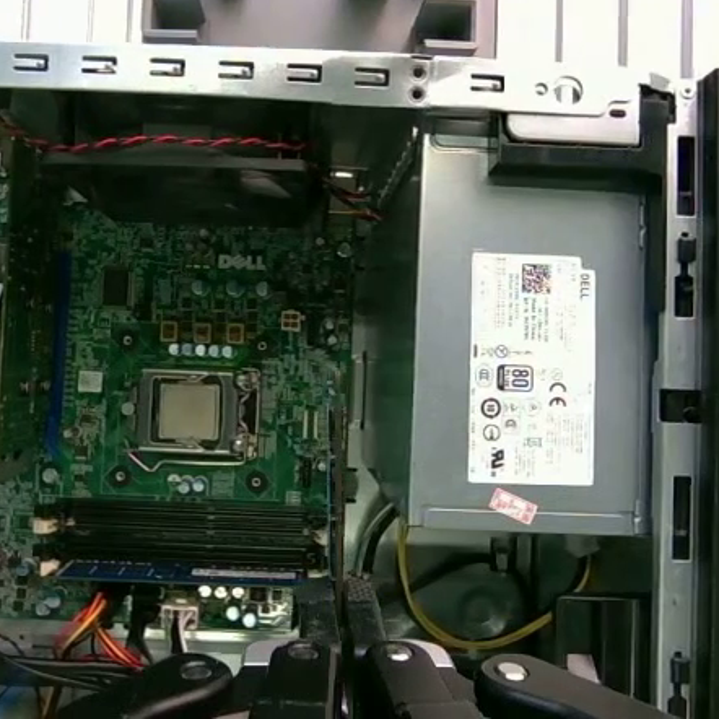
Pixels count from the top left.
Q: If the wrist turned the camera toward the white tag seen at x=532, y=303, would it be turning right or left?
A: right
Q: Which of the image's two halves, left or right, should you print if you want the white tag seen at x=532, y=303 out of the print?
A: left
